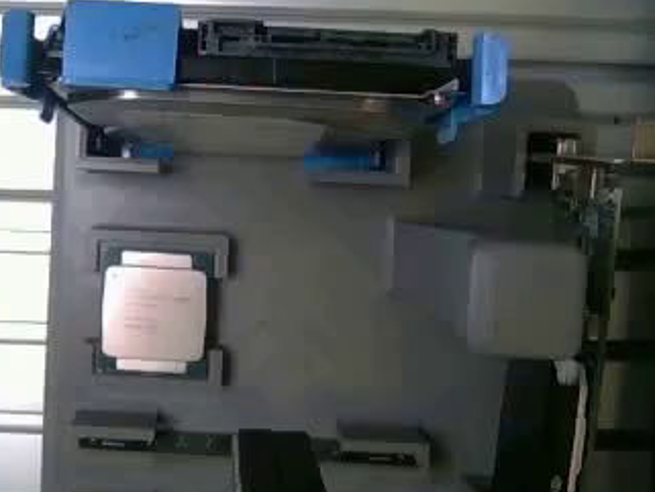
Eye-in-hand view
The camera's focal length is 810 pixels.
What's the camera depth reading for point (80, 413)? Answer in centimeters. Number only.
32.7
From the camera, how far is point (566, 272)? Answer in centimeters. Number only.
21.0
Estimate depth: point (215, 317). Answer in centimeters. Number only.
33.7
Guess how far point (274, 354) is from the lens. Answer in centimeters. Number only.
34.1
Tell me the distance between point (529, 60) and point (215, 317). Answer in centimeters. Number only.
17.2
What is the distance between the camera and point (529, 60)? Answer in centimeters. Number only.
35.6
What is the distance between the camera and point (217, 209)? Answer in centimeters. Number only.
33.4
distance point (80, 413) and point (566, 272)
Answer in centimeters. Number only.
20.9
